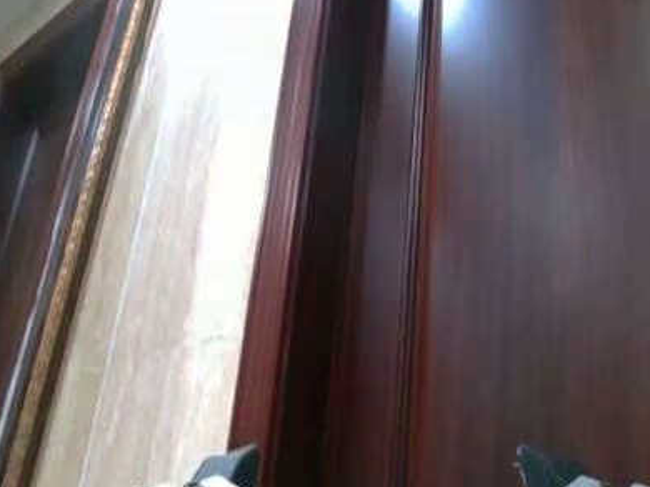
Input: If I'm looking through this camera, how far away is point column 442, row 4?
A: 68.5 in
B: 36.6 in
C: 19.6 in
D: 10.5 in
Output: B: 36.6 in
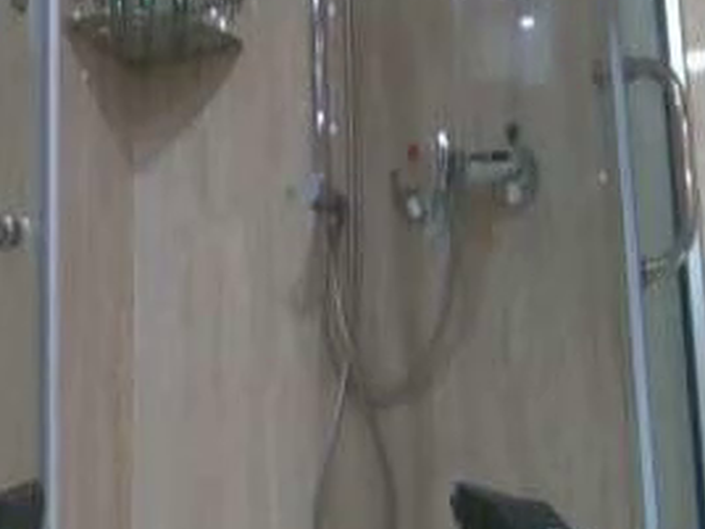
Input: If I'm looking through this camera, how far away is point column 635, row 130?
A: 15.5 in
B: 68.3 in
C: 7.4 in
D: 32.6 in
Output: D: 32.6 in
